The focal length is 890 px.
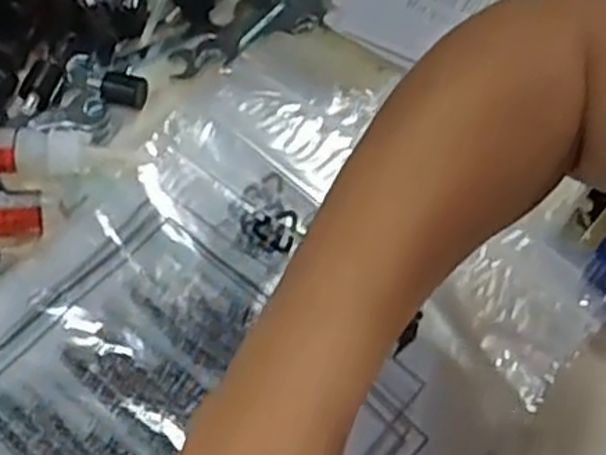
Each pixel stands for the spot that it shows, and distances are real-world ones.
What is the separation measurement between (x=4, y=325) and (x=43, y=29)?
0.642 feet

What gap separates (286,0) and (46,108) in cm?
16.9

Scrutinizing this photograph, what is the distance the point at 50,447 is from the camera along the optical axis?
0.427 meters

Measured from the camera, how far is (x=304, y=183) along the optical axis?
0.493m

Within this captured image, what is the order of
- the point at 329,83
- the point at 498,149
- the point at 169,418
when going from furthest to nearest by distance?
1. the point at 329,83
2. the point at 169,418
3. the point at 498,149

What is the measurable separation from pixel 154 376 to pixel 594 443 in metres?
0.266

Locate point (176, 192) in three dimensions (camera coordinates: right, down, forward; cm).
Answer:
(-7.1, -2.0, 49.9)

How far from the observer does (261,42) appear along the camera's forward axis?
555mm

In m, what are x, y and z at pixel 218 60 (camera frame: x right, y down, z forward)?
(-0.052, -0.103, 0.548)

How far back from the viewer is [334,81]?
54.1 centimetres

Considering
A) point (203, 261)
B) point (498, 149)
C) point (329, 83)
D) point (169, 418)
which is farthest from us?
point (329, 83)

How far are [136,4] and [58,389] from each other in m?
0.242

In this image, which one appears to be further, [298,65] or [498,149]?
[298,65]

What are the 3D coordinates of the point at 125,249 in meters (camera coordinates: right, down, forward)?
(-0.097, 0.012, 0.483)

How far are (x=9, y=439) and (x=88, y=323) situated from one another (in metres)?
0.068

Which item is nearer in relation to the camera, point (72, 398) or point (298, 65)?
point (72, 398)

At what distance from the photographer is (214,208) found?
1.624 ft

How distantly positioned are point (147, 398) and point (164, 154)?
5.69 inches

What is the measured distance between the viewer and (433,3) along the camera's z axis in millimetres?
570

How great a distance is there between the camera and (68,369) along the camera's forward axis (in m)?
0.445

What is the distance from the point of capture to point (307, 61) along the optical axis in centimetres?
54.7

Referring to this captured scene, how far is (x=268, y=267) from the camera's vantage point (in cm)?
47.3

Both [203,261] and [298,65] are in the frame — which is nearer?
[203,261]
